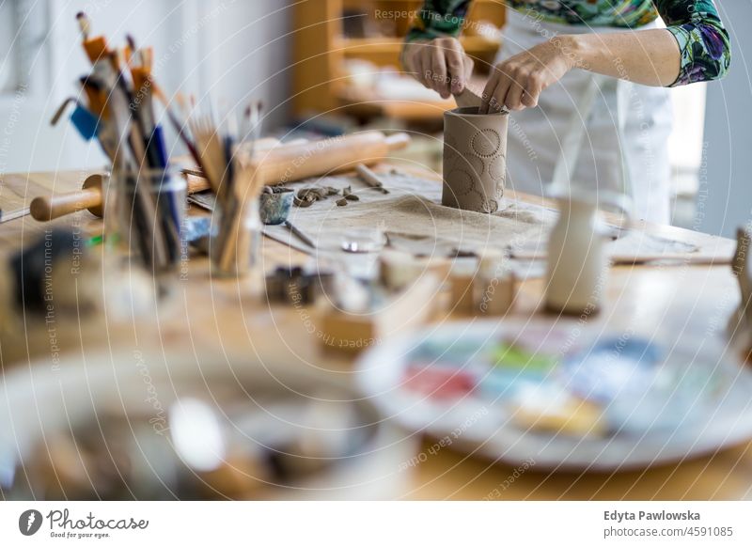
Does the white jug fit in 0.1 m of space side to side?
Yes

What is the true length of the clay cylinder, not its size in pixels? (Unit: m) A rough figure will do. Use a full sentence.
The real-world length of the clay cylinder comes to approximately 0.1 m.

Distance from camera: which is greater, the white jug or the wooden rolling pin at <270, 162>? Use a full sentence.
Out of the white jug and the wooden rolling pin at <270, 162>, the one further from the camera is the wooden rolling pin.

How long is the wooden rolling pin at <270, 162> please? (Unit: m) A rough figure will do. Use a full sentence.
The longest side of the wooden rolling pin at <270, 162> is approximately 0.4 m.

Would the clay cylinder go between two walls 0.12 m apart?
Yes

